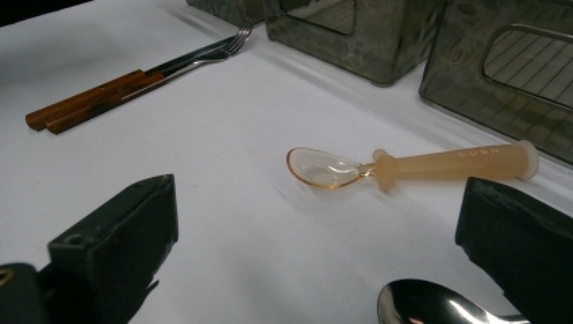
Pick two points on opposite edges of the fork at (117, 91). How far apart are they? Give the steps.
Real span ≈ 20.8 cm
Edge pixels: (33, 128), (249, 36)
Span in the image = √((249 - 33)² + (128 - 36)²) = 235 px
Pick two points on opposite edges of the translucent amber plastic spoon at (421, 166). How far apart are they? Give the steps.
Real span ≈ 12.9 cm
Edge pixels: (291, 170), (537, 163)
Span in the image = √((537 - 291)² + (170 - 163)²) = 246 px
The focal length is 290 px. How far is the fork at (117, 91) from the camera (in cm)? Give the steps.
Distance = focal length × real span / span in the image = 290 × 20.8 / 235 = 25.7 cm
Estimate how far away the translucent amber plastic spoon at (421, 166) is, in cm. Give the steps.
Distance = focal length × real span / span in the image = 290 × 12.9 / 246 = 15.2 cm
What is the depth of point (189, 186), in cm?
17.9
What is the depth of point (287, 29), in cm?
27.0
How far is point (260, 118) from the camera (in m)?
0.216
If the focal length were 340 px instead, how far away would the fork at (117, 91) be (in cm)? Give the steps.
Distance = focal length × real span / span in the image = 340 × 20.8 / 235 = 30.1 cm
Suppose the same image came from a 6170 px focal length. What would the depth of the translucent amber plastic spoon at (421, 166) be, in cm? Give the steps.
Distance = focal length × real span / span in the image = 6170 × 12.9 / 246 = 323.5 cm
